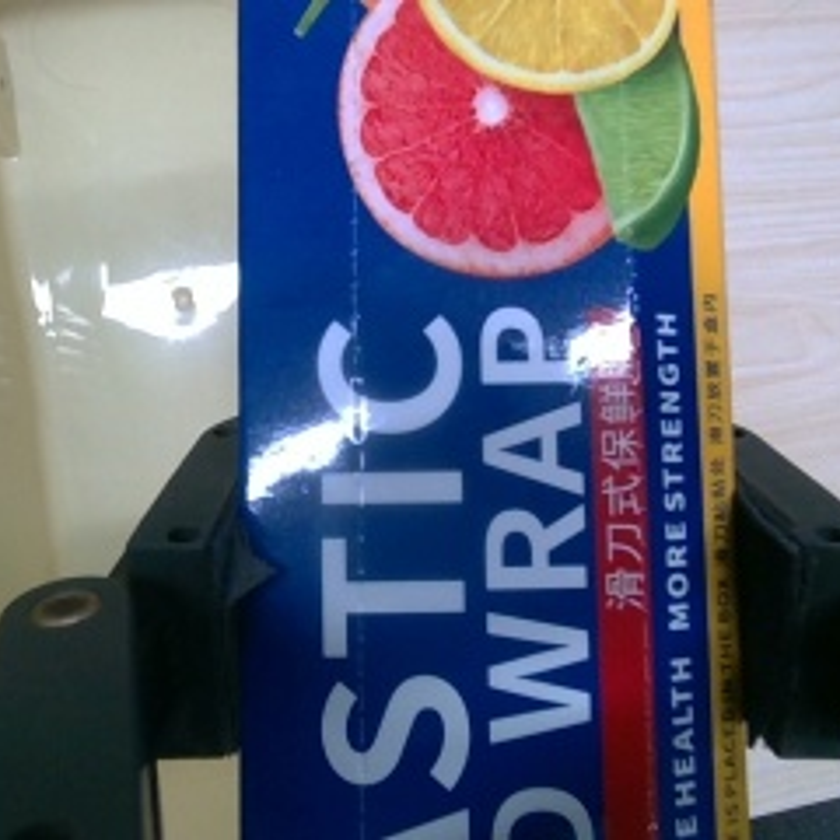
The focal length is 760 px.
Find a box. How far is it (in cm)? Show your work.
Pixel: (495, 670)
Opposite edges: (243, 419), (726, 419)
Span in pixels = 726 − 243 = 483 px
True span ≈ 5.2 cm
Distance = focal length × true span ÷ span in pixels = 760 × 5.2 ÷ 483 = 8.2 cm
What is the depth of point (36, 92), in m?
0.33
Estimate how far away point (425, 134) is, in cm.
8.4
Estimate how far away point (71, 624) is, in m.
0.07
